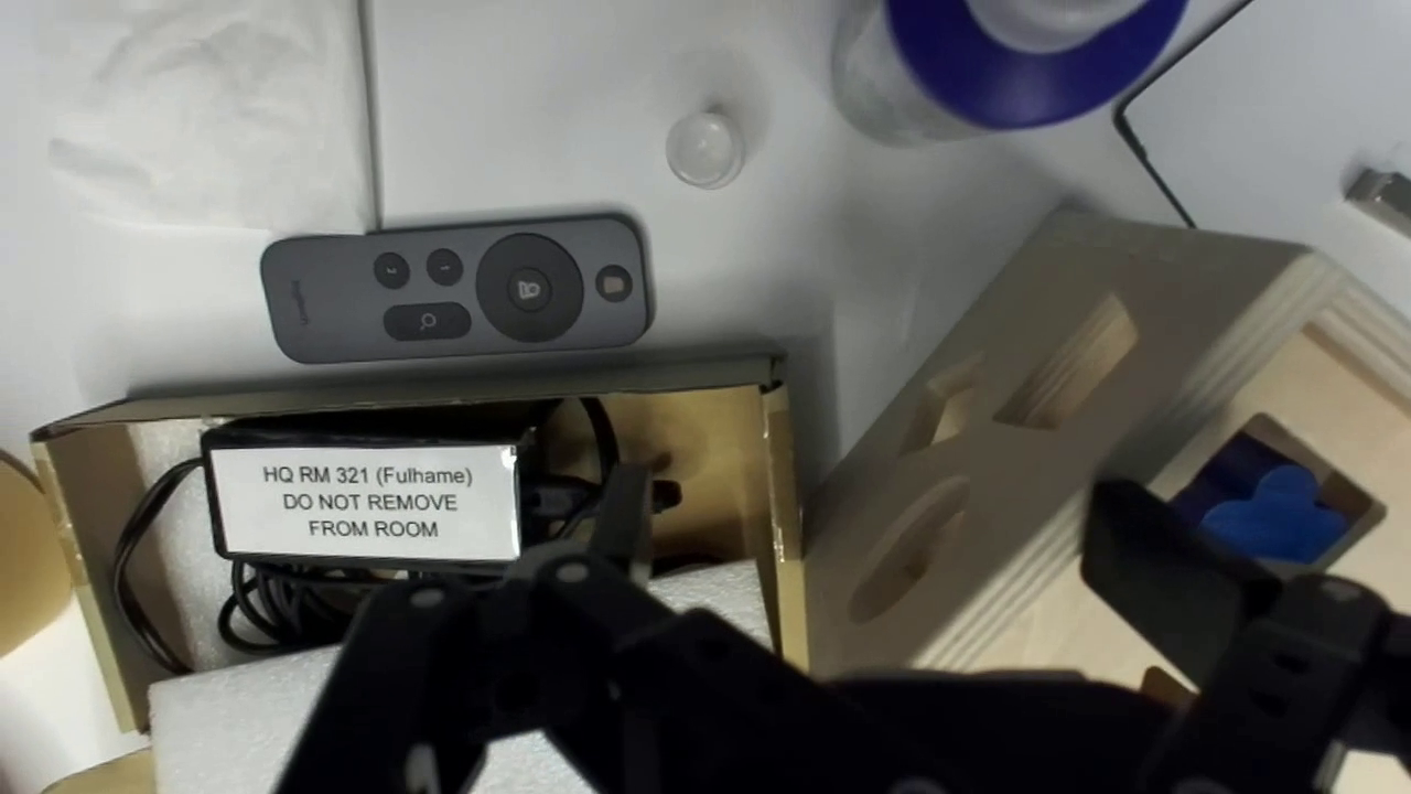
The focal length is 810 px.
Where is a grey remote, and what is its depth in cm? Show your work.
Pixel: (526, 285)
Opposite edges: (268, 304), (646, 279)
Size in pixels = √((646 - 268)² + (304 - 279)²) = 379 px
Real size ≈ 14.1 cm
Distance from the camera = focal length · real size / size in pixels = 810 · 14.1 / 379 = 30.1 cm
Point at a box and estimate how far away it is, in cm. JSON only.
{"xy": [698, 411], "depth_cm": 30.0}
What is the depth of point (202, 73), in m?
0.277
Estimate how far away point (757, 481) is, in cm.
30.8
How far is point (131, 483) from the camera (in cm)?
29.7
